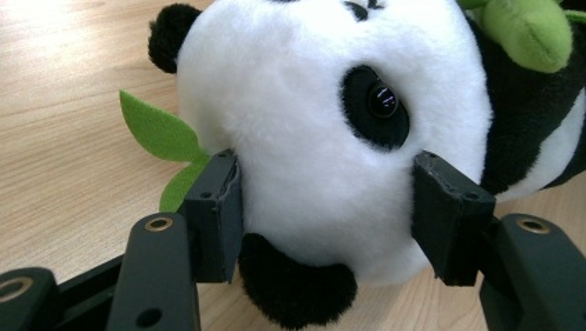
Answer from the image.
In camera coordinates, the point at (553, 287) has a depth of 48 millimeters.
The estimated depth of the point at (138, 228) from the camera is 68 millimeters.
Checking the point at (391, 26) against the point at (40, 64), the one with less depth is the point at (391, 26).
